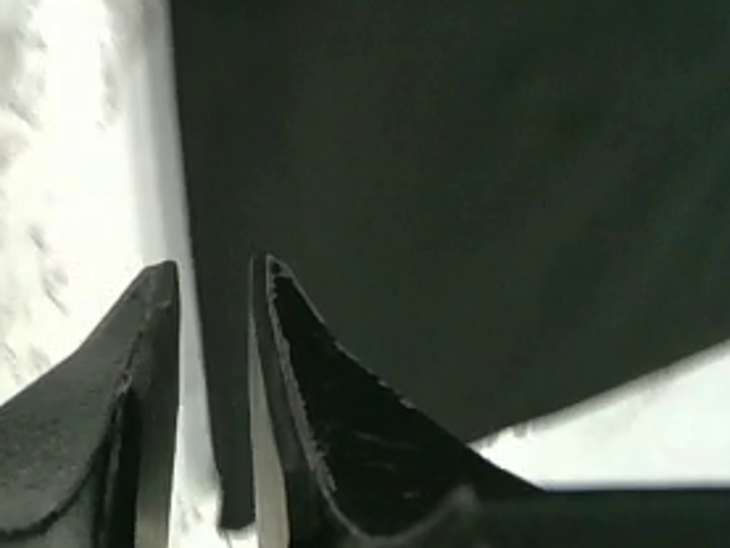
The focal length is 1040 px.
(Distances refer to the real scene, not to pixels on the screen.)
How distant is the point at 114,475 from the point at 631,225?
0.761 ft

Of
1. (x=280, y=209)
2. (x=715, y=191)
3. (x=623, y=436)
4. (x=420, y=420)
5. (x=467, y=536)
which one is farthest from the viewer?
(x=623, y=436)

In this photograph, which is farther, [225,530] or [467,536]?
[225,530]

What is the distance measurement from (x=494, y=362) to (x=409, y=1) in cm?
11.5

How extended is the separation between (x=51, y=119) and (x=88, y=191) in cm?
1.9

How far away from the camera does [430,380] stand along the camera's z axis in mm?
285

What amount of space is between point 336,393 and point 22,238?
131 mm

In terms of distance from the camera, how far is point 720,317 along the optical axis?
33.6 centimetres

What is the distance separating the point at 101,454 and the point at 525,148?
190 millimetres

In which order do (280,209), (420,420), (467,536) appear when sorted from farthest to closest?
(280,209), (420,420), (467,536)

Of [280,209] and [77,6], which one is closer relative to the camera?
[77,6]

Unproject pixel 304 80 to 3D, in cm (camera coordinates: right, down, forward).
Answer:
(-1.3, -4.1, 21.5)

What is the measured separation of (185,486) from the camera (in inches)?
10.81

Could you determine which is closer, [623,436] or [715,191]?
[715,191]

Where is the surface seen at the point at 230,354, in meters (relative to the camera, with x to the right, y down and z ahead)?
(-0.033, 0.019, 0.252)

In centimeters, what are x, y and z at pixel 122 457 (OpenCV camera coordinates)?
(-1.9, 1.5, 8.3)

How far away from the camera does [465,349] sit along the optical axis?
0.937ft

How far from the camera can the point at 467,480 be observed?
0.260 ft

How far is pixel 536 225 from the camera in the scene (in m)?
0.27

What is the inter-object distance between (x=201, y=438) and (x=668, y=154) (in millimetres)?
142

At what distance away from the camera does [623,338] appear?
316mm

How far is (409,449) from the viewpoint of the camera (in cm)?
8.6

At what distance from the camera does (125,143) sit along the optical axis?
20.9cm
